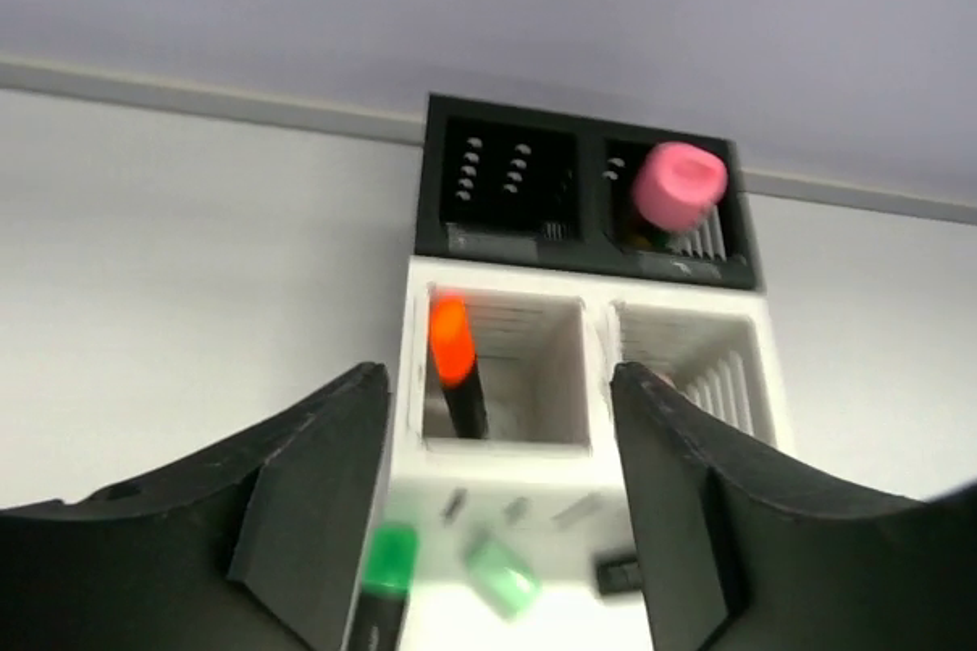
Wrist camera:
Tell me how much farther the gripper must advance to line up with the orange-capped marker at [457, 370]. I need it in millimeters.
Answer: 79
Determine the left-right offset of the orange-capped marker at [457, 370] from the fingertips. I need it in millimeters. Use signs: + is right.
Answer: -23
Please estimate how far the pink highlighter at [679, 183] lies ahead of the gripper tips along its pointing axis. I need it in millimeters.
Answer: 186
Give me the side offset to the pink highlighter at [679, 183], measured from the fingertips. I need it in millimeters. Use signs: + is right.
Answer: +92
